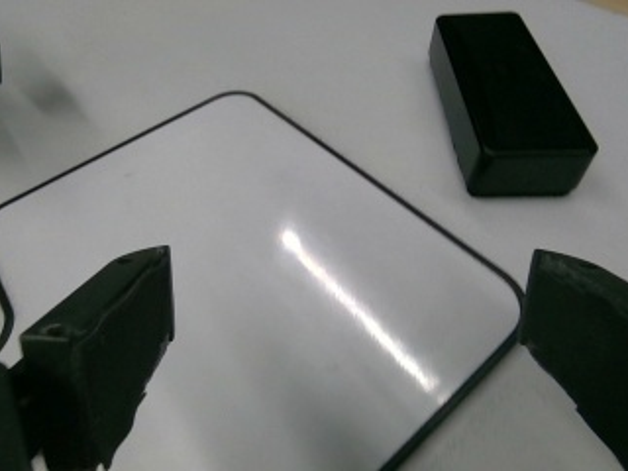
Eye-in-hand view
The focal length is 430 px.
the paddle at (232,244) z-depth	186 millimetres
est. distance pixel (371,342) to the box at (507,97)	135 millimetres
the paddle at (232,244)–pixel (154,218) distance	43 millimetres
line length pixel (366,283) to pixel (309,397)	50 millimetres
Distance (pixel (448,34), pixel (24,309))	251 millimetres
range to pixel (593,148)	181 millimetres
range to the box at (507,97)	204 millimetres
